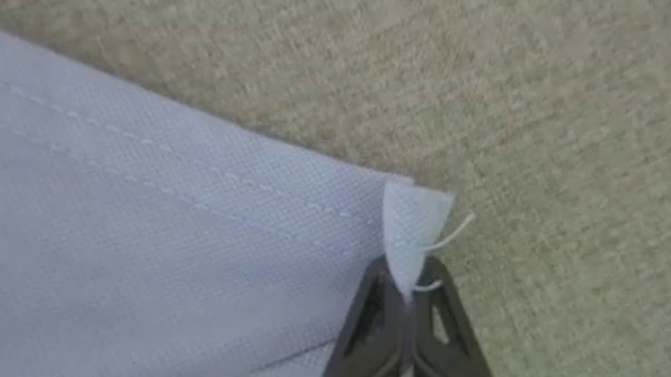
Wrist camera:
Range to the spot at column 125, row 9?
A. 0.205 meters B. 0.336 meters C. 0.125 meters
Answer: C. 0.125 meters
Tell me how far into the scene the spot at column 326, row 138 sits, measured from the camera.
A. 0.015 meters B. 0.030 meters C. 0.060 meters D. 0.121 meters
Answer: D. 0.121 meters
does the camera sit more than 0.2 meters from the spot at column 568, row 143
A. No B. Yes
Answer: A. No
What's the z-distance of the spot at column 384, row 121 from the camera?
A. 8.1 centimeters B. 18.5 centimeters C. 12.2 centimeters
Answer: C. 12.2 centimeters
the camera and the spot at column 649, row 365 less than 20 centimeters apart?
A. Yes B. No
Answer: A. Yes
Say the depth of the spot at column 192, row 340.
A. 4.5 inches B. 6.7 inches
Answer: A. 4.5 inches
